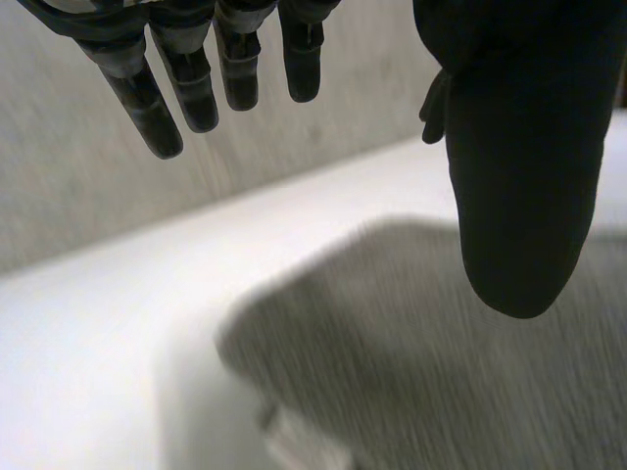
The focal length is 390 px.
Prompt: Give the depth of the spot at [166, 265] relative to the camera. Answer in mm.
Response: It's roughly 521 mm from the lens.

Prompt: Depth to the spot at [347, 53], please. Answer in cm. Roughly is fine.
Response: The camera is 73 cm from the spot at [347, 53].

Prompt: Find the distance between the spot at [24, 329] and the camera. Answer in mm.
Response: 448 mm.

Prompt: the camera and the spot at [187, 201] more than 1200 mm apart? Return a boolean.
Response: false

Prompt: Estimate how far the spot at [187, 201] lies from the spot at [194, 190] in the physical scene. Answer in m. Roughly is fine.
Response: About 0.02 m.

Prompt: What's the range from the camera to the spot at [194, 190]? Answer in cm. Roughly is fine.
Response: It's roughly 67 cm from the lens.

